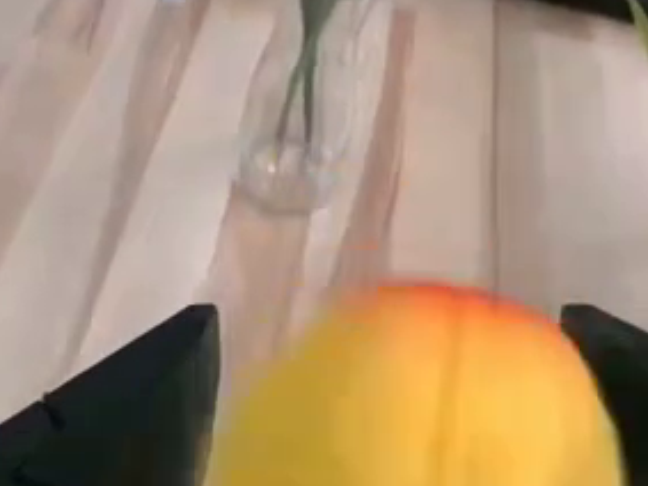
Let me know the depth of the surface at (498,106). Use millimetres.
450 millimetres
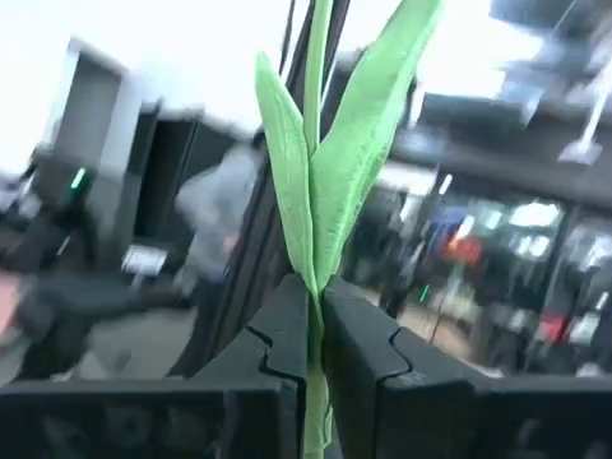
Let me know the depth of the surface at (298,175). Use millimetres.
107 millimetres
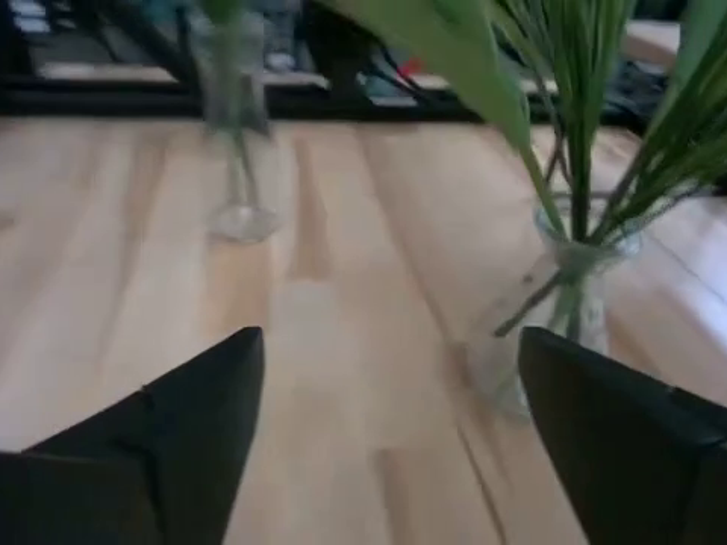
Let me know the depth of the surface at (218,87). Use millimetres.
297 millimetres
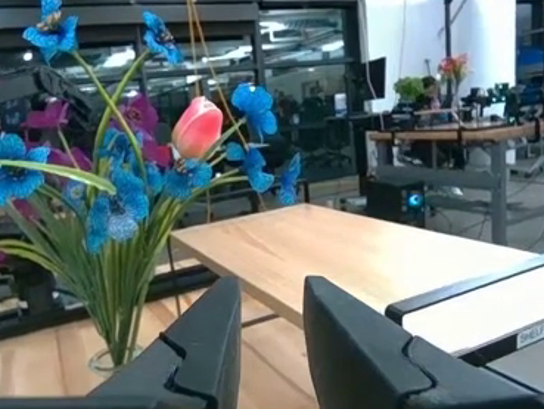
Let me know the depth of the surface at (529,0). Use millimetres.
5091 millimetres
